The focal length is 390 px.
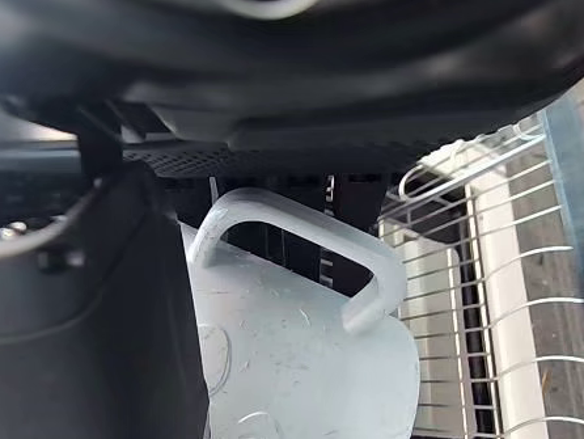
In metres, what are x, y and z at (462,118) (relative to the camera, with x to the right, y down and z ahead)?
(0.025, -0.015, 0.060)

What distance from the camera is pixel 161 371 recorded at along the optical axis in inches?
2.39

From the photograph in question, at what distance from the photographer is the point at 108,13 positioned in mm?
43

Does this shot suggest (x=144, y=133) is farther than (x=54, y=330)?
Yes

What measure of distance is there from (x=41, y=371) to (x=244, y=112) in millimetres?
42

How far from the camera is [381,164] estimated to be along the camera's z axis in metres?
0.091

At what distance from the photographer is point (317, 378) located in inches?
4.18

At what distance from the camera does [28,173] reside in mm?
48

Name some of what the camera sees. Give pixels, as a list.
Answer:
- mug (296,399)

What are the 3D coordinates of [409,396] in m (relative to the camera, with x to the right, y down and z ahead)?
(0.032, 0.048, 0.109)

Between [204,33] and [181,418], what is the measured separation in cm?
6.1

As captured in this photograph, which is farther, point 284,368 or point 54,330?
point 284,368

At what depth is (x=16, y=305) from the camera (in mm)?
42

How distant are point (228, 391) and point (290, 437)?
0.065 ft

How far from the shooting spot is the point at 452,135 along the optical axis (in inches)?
2.59

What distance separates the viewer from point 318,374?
4.19 inches

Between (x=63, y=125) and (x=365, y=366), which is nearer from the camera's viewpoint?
(x=63, y=125)
